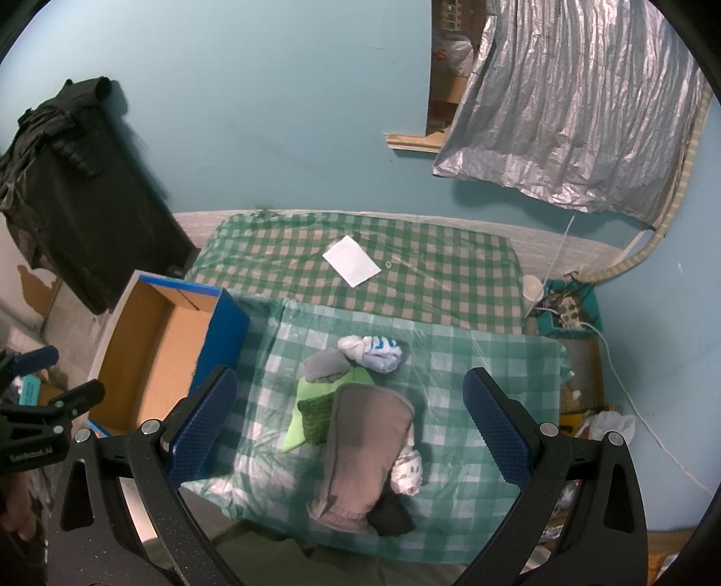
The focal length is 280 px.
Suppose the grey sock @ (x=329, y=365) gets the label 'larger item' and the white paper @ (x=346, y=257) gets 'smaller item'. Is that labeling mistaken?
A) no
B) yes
B
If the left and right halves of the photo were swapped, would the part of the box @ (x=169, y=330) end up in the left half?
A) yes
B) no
B
